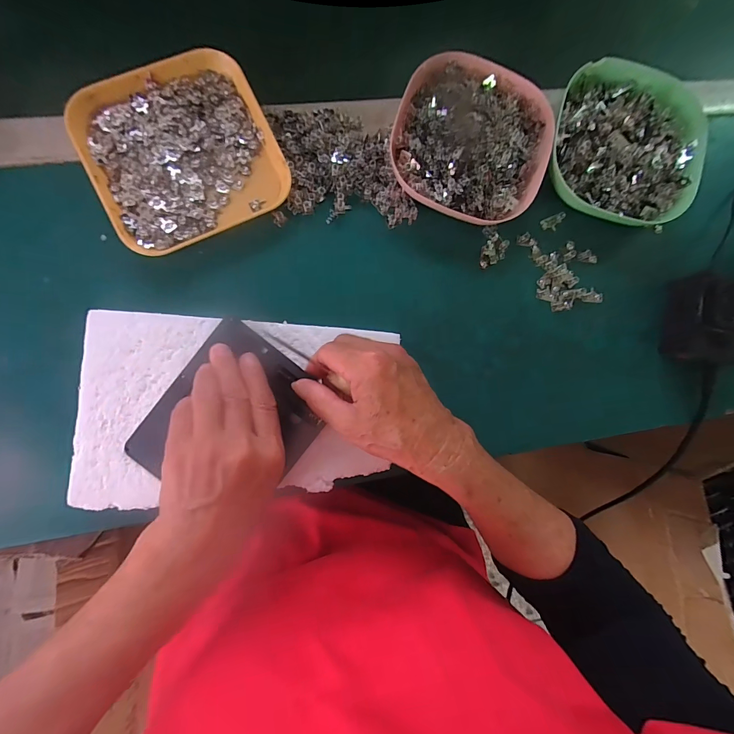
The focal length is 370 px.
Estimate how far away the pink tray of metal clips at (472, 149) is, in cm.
32.1
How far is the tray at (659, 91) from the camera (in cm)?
34.4
